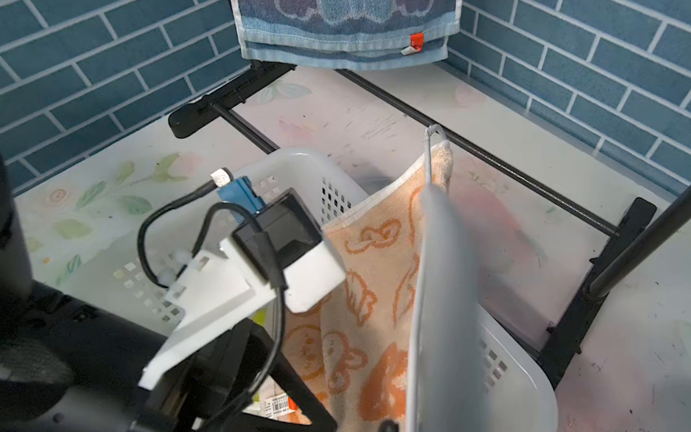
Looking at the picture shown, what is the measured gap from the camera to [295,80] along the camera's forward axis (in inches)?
26.04

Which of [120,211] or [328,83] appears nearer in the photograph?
[120,211]

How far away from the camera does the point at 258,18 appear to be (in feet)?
1.371

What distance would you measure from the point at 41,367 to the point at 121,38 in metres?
0.572

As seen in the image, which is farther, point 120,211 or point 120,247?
point 120,211

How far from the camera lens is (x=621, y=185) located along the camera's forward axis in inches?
18.23

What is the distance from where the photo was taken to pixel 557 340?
0.348 meters

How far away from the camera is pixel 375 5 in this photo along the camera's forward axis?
388 millimetres

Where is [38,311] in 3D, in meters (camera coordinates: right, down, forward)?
(-0.112, 0.033, 0.160)

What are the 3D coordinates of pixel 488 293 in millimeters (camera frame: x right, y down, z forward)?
(164, 83, 409)

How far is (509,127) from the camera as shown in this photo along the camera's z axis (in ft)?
1.798

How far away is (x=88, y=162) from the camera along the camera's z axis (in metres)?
0.602

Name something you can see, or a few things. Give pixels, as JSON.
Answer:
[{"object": "white hanger", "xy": [440, 309]}]

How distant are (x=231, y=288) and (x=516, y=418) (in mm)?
229

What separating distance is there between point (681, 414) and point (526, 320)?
15.9 centimetres

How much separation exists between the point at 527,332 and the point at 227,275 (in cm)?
33.3

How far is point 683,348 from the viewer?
0.346 m

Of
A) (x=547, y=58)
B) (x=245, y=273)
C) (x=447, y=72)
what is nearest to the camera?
(x=245, y=273)
